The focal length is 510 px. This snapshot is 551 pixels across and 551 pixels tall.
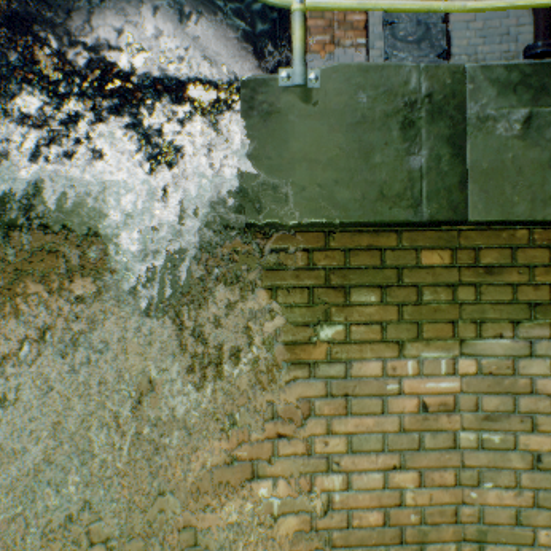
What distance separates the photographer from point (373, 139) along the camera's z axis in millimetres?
2129

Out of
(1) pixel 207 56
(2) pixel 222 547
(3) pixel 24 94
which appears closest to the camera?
(2) pixel 222 547

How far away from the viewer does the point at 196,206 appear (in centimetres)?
235

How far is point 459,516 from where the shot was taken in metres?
2.46

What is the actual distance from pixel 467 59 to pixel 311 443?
4629 millimetres

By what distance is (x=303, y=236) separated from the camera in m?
2.51

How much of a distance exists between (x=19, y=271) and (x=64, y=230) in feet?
0.78

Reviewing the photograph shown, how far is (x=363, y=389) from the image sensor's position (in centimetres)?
250

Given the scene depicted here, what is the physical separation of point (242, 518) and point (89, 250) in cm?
142

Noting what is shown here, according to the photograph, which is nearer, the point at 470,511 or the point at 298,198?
the point at 298,198

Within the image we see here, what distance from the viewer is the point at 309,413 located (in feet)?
8.30

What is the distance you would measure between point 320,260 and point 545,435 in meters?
1.39

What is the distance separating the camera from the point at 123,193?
232cm

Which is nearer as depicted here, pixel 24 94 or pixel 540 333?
pixel 540 333

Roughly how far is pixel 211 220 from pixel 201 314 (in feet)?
1.47

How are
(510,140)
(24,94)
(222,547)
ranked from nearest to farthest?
(510,140)
(222,547)
(24,94)

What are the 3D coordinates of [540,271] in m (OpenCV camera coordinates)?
(1.29, -0.02, 2.30)

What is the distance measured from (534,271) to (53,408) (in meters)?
2.25

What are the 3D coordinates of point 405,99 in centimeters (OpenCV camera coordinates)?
(56, -76, 211)

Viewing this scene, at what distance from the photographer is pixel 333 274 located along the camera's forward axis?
8.19ft

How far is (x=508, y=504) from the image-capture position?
238 centimetres

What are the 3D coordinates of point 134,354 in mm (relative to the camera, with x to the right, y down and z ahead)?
(-608, 350, 2467)

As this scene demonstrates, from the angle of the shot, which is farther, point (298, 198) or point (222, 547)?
point (222, 547)
